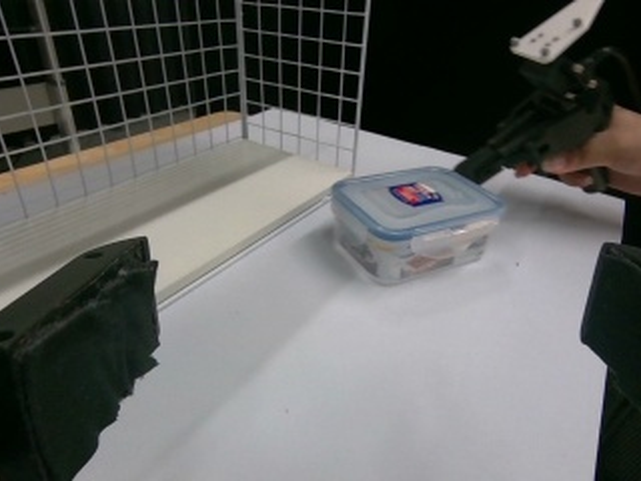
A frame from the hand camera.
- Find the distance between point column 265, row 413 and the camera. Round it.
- It's about 0.23 meters away.
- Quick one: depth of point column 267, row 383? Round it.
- I'd estimate 0.25 meters.
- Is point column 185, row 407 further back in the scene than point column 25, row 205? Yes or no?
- No
